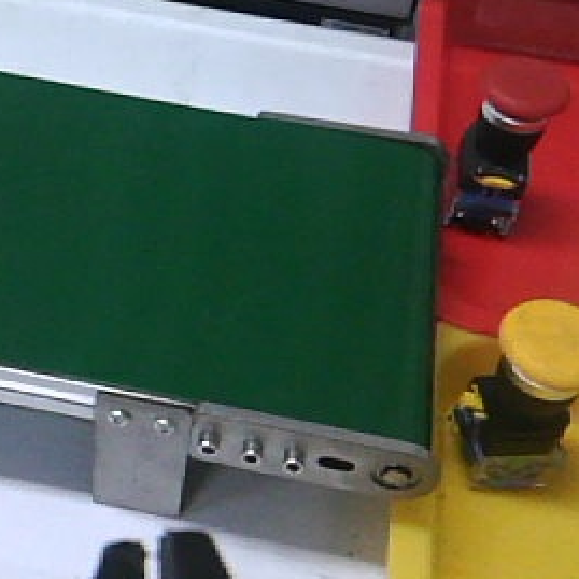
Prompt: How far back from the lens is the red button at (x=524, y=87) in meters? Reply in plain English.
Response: Around 0.447 m.

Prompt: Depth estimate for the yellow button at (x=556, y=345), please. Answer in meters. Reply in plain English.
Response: Approximately 0.359 m.

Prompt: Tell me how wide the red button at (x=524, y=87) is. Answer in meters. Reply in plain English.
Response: Probably around 0.035 m.

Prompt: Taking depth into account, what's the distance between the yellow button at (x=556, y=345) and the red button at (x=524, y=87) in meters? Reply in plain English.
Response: roughly 0.140 m

